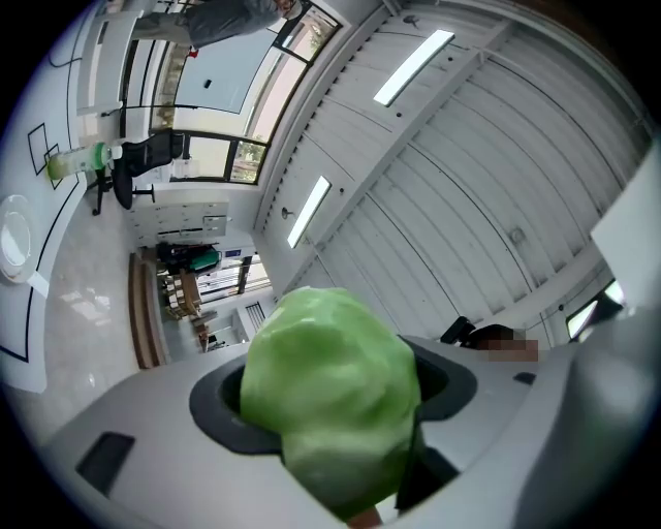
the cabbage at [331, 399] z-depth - 0.06 m
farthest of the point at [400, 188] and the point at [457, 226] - the point at [400, 188]
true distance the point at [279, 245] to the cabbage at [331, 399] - 3.52 m
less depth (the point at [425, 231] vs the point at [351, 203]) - the point at [425, 231]
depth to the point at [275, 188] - 3.03 m
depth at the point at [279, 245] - 3.33 m
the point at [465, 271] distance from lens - 1.18 m
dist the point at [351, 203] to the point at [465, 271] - 1.40 m
